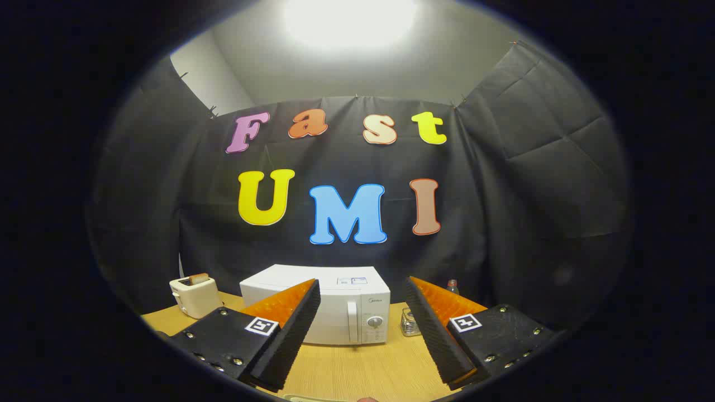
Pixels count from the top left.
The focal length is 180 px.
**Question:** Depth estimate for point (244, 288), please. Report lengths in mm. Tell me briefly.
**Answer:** From where the picture was taken, point (244, 288) is about 350 mm away.

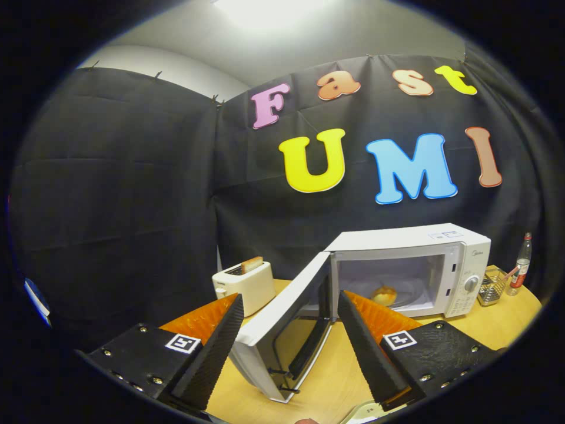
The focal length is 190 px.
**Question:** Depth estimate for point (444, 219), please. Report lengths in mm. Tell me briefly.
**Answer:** From where the picture was taken, point (444, 219) is about 548 mm away.

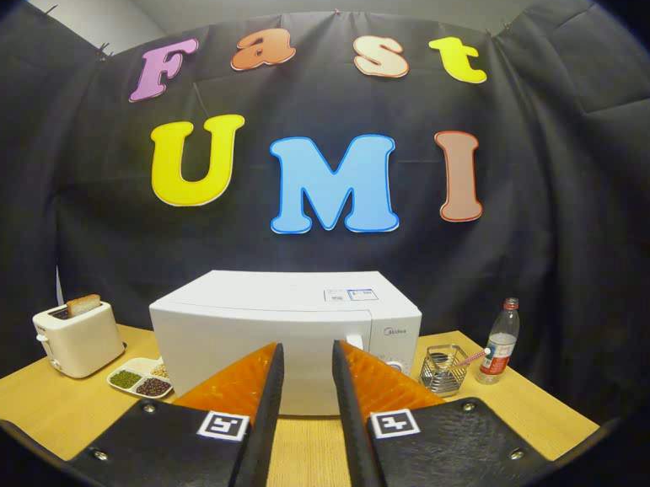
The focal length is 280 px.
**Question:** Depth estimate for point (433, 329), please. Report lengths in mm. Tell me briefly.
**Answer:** From where the picture was taken, point (433, 329) is about 708 mm away.

